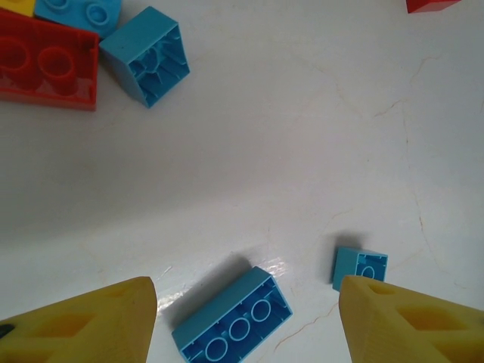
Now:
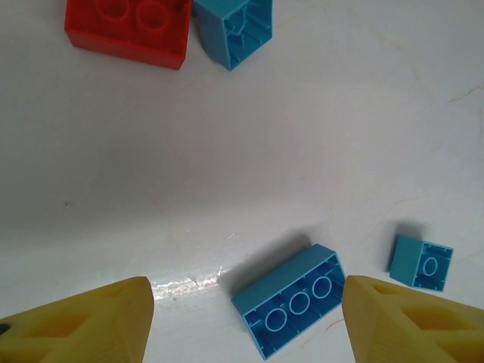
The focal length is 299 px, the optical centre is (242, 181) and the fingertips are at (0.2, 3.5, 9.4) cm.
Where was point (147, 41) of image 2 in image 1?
[53, 89]
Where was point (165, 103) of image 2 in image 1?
[83, 145]
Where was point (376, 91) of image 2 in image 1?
[303, 112]
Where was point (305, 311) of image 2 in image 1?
[246, 336]
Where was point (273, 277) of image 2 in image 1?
[213, 305]
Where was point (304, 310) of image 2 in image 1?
[245, 336]
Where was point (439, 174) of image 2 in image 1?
[372, 184]
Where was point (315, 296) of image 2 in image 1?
[255, 319]
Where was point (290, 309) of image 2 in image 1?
[230, 336]
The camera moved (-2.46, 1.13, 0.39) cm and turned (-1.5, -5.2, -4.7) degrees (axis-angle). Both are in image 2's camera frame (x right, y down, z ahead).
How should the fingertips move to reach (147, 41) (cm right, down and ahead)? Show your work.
Match in image 1: (53, 89)
Lens distortion: small
With the camera's turn undone = (53, 89) rotated by (1.5, 5.2, 4.7) degrees = (96, 72)
Disparity in x = 96 − 147 = -51 px
Pixels from centre = 96 − 242 = -146 px
Depth = (focal length × move right − pixels from centre × move ahead) / disparity = (299 × (-2.46) − (-146) × 0.39) / (-51) = (-735.54 − (-56.94)) / (-51) = -678.6 / (-51) = 13.3 cm
Right of the camera = (x − centre x) × depth / focal length = (147 − 242) × 13.3 / 299 = -4.2 cm
Down from the camera = (y − centre y) × depth / focal length = (41 − 181) × 13.3 / 299 = -6.2 cm
Offset = (right, down, depth) − fingertips = (-4.2, -6.2, 13.3) − (0.2, 3.5, 9.4) = (-4.4, -9.7, 3.9) cm
Would the fingertips close on that exact spot? no
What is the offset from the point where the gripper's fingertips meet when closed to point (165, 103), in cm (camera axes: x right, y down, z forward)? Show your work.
Match in image 1: (83, 145)
Lens distortion: small
With the camera's turn undone = (83, 145) rotated by (1.5, 5.2, 4.7) degrees = (119, 127)
Disparity in x = 119 − 165 = -46 px
Pixels from centre = 119 − 242 = -123 px
Depth = (focal length × move right − pixels from centre × move ahead) / disparity = (299 × (-2.46) − (-123) × 0.39) / (-46) = (-735.54 − (-47.97)) / (-46) = -687.57 / (-46) = 14.9 cm
Right of the camera = (x − centre x) × depth / focal length = (165 − 242) × 14.9 / 299 = -3.8 cm
Down from the camera = (y − centre y) × depth / focal length = (103 − 181) × 14.9 / 299 = -3.9 cm
Offset = (right, down, depth) − fingertips = (-3.8, -3.9, 14.9) − (0.2, 3.5, 9.4) = (-4.0, -7.4, 5.5) cm
Would the fingertips close on that exact spot? no
